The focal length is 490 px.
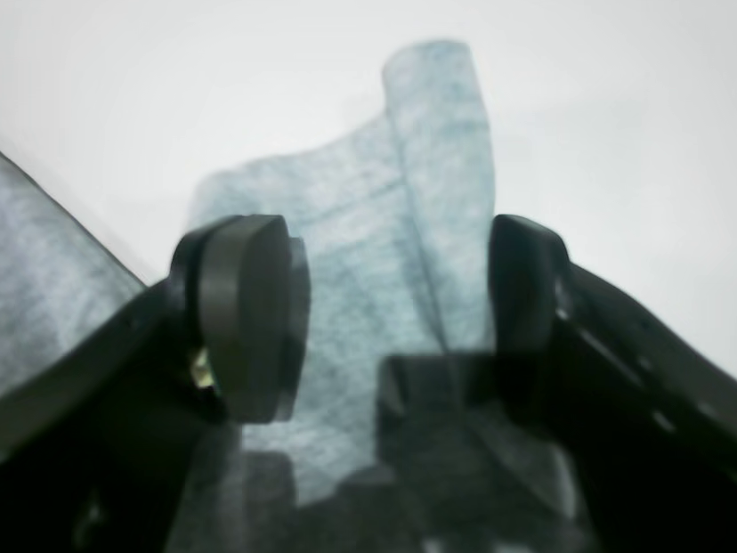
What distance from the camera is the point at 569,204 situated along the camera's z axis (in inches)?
5.67

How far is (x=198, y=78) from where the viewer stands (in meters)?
0.155

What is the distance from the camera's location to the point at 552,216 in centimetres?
14.4

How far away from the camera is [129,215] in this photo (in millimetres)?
152

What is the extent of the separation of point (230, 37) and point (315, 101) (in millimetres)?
34

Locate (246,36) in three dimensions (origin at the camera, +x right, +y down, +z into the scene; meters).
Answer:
(-0.037, -0.074, 0.156)

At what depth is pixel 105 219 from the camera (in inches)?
6.04

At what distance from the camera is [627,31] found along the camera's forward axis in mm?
146

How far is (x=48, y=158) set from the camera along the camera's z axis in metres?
0.159

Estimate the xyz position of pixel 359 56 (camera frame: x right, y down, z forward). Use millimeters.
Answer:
(-2, -68, 152)

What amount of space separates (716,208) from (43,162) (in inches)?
8.08

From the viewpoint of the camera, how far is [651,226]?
14.0cm

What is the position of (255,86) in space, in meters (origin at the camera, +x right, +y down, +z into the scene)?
(-0.034, -0.058, 0.153)

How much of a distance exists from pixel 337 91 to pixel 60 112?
0.086 metres

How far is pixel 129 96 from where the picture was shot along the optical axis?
6.17 inches
